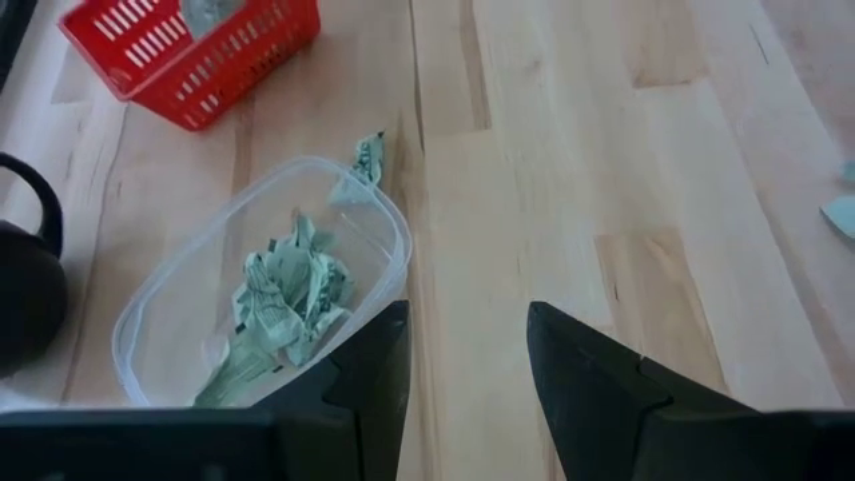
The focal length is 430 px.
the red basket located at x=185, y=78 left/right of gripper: Left
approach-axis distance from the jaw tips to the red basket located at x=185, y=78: 19 cm
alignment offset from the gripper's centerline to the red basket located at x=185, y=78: 17 cm left, 6 cm up
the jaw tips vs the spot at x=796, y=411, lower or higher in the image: Higher
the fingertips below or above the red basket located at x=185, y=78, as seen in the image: Below
